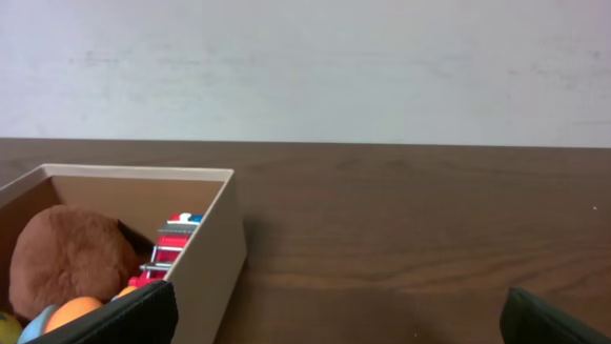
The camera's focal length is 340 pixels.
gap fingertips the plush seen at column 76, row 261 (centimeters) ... 24.7
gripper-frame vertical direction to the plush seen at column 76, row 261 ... down
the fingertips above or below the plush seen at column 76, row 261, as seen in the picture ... below
